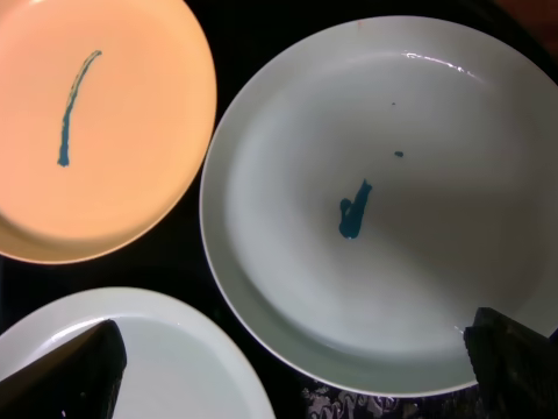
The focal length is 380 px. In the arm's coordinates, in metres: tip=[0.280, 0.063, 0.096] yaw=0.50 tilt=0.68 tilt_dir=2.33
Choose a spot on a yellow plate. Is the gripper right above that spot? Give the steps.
Yellow plate: pixel (69, 89)
Where the gripper would land: (327, 320)
Offset right in the picture ≈ -0.157 m
Offset up in the picture ≈ 0.137 m
Picture right, in the arm's axes = (cos(yaw), sin(yaw)) = (cos(0.50), sin(0.50)) = (0.878, 0.479)
Picture up, in the arm's axes = (-sin(yaw), cos(yaw)) = (-0.479, 0.878)
Move = offset right × picture right + offset up × picture up = -0.157 × (0.878, 0.479) + 0.137 × (-0.479, 0.878) = (-0.203, 0.045) m
New position = tip + move = (0.280, 0.063) + (-0.203, 0.045) = (0.077, 0.108) m
Distance to move = √((-0.203)² + 0.045²) = 0.208 m
Lined up (within 0.02 m)? 0.208 ≥ 0.02, so no
